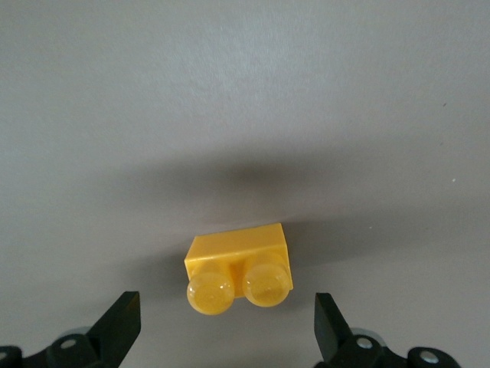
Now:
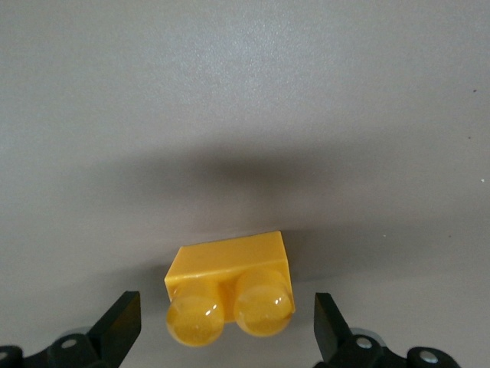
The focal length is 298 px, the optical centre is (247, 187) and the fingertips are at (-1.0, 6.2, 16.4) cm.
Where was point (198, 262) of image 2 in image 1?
[212, 247]
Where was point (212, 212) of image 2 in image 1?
[222, 207]
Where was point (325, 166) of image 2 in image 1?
[319, 168]
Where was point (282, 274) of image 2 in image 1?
[282, 256]
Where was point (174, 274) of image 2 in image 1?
[192, 256]
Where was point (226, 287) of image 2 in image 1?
[235, 268]
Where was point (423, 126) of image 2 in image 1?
[401, 133]
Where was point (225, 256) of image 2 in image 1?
[234, 242]
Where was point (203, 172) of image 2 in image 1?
[215, 173]
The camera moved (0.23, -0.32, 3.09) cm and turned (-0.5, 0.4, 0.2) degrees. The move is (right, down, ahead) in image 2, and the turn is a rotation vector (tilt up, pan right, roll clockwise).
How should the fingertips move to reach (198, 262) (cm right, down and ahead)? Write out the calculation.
Same point in image 1: (212, 247)
Lens distortion: small
With the camera's turn undone = (212, 247) rotated by (0.5, -0.4, -0.2) degrees = (210, 244)
Parallax in y = 244 - 262 = -18 px
Pixels from centre = 244 - 187 = 57 px
Depth = (focal length * move down - pixels from centre * move ahead) / parallax = (298 * (-0.32) - 57 * 3.09) / (-18) = (-95.36 - 176.13) / (-18) = -271.49 / (-18) = 15.1 cm
Right of the camera = (x - centre x) * depth / focal length = (198 - 247) * 15.1 / 298 = -2.5 cm
Down from the camera = (y - centre y) * depth / focal length = (262 - 187) * 15.1 / 298 = 3.8 cm
Offset = (right, down, depth) - fingertips = (-2.5, 3.8, 15.1) - (-1.0, 6.2, 16.4) = (-1.5, -2.4, -1.3) cm
Between the fingers? no
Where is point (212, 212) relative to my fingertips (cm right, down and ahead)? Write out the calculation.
Same point in image 1: (222, 207)
Lens distortion: small
With the camera's turn undone = (222, 207) rotated by (0.5, -0.4, -0.2) degrees = (220, 204)
Parallax in x = 220 - 212 = 8 px, too small to triangulate
Depth by eye ~ 17.7 cm
Right of the camera = (x - centre x) * depth / focal length = (212 - 247) * 17.7 / 298 = -2.1 cm
Down from the camera = (y - centre y) * depth / focal length = (212 - 187) * 17.7 / 298 = 1.5 cm
Offset = (right, down, depth) - fingertips = (-2.1, 1.5, 17.7) - (-1.0, 6.2, 16.4) = (-1.1, -4.7, 1.3) cm
Between the fingers? no
